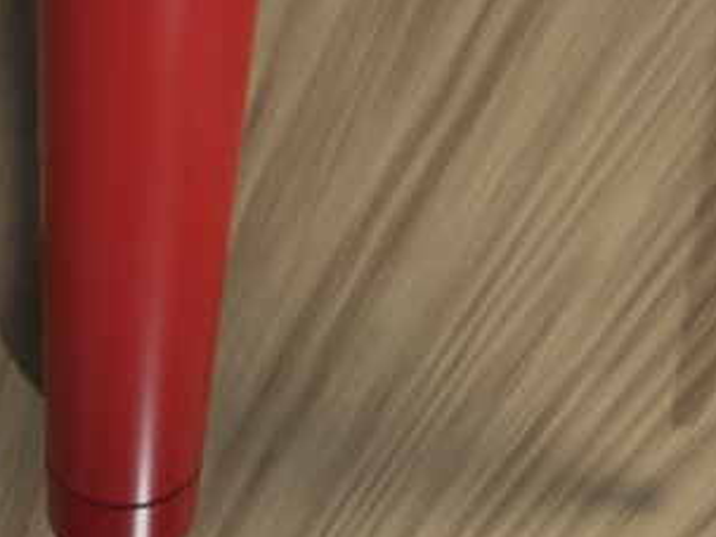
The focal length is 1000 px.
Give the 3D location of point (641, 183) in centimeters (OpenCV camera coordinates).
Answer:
(3.0, -0.9, 10.8)

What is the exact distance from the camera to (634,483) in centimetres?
14.0

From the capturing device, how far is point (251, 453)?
129 millimetres

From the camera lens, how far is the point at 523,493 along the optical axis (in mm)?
139

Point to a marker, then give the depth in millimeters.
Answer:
(140,136), 77 millimeters

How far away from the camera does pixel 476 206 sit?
108mm

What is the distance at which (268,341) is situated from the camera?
117mm

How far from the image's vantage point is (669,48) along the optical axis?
0.10 m

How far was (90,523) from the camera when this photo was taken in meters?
0.11

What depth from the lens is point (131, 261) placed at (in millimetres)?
85
